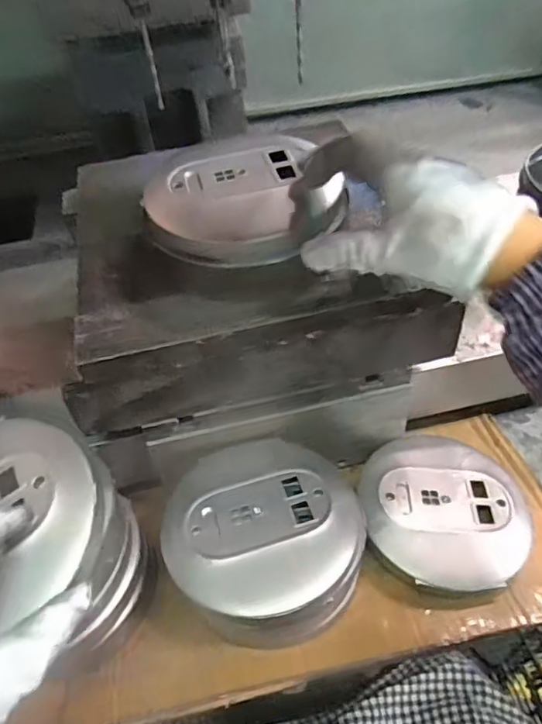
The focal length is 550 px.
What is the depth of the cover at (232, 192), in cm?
38.1
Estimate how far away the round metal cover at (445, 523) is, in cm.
44.3
